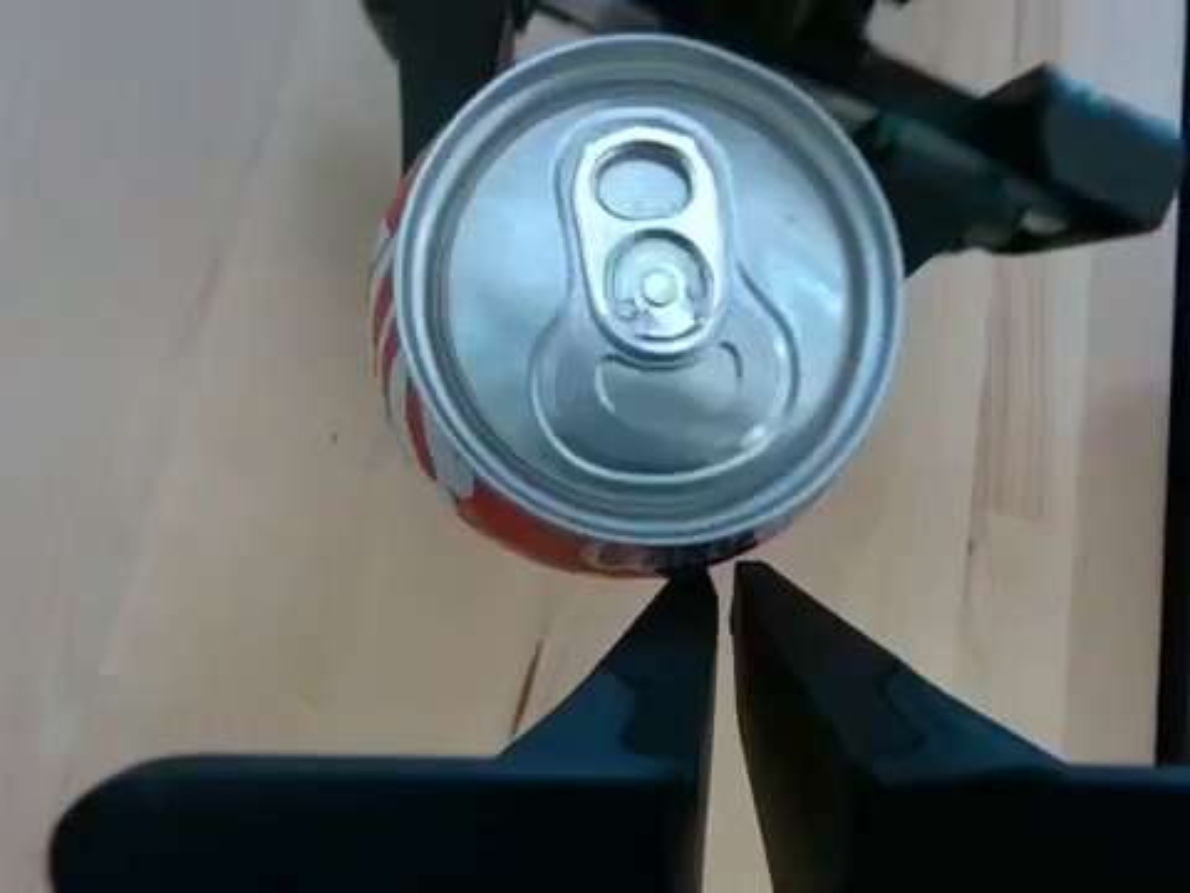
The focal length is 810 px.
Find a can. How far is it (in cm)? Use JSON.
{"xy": [638, 276], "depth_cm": 10.6}
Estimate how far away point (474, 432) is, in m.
0.105
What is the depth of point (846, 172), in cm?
11.4
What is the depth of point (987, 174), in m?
0.156
